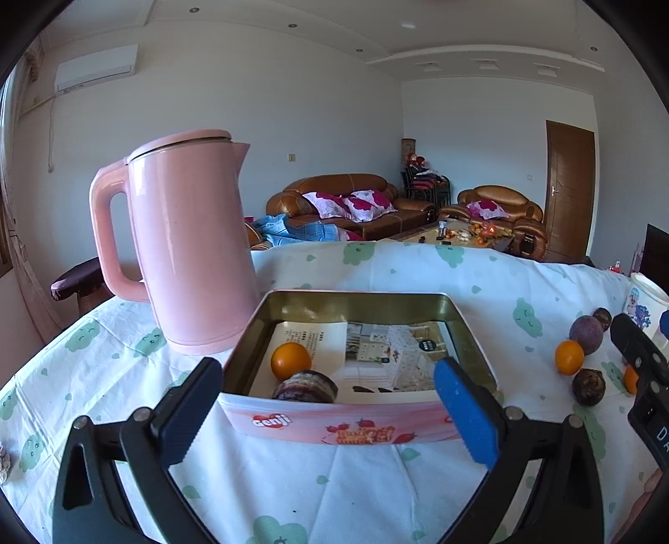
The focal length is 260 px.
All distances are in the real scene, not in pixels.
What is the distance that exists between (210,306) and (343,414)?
0.176m

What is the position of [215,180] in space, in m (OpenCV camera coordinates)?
(-0.108, -0.102, 0.215)

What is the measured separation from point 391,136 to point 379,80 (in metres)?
1.063

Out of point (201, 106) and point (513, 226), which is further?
point (513, 226)

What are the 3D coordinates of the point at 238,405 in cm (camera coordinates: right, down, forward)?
(-5.8, 7.8, 14.9)

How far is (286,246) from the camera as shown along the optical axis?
0.397 meters

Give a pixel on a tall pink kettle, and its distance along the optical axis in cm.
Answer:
(187, 247), 21.8 cm

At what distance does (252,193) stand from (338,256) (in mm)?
2421

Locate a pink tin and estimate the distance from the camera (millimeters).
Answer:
[343, 429], 148 millimeters

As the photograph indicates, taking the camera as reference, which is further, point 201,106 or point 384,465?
point 201,106

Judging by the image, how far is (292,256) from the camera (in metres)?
0.375

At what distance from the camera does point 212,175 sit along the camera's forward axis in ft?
0.690

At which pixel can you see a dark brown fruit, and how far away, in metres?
[304,386], 0.164 metres

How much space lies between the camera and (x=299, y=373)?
0.180 meters

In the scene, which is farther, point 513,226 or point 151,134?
point 513,226

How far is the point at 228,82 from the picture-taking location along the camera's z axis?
1.824 meters

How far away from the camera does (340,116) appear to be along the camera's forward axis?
9.641ft

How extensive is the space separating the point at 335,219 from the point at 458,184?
9.138 ft

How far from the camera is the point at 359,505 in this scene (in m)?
0.113

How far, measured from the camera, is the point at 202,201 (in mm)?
213
